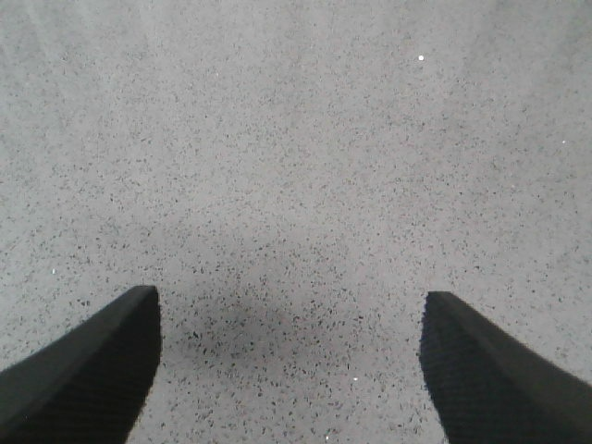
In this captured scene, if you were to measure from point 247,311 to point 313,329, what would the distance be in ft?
0.162

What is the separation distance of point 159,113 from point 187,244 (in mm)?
154

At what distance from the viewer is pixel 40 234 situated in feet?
1.186

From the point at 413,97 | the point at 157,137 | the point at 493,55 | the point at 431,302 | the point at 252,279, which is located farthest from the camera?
the point at 493,55

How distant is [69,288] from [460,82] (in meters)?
0.420

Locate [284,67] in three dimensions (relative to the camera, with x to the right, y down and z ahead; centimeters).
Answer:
(-0.9, -15.5, 49.1)

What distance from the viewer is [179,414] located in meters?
0.292

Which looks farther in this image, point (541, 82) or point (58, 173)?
point (541, 82)

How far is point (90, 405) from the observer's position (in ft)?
0.274

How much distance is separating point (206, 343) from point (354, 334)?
0.343 feet

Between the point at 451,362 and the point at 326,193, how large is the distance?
297 mm

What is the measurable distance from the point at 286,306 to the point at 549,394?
26.8cm

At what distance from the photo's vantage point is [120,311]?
101mm

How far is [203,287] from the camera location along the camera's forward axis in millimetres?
342

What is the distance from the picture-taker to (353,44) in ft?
1.697

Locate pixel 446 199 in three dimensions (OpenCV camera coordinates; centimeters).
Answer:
(13.4, -1.1, 39.9)

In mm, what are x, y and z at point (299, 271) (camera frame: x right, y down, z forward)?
(5, 47, 353)

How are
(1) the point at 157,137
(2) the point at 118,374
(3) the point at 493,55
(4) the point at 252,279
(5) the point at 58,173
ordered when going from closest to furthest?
(2) the point at 118,374 < (4) the point at 252,279 < (5) the point at 58,173 < (1) the point at 157,137 < (3) the point at 493,55

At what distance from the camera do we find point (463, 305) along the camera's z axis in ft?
0.359

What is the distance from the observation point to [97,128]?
0.429 meters

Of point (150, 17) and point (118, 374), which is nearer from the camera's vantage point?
point (118, 374)

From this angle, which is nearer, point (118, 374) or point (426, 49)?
point (118, 374)

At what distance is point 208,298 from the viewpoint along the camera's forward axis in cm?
33.7
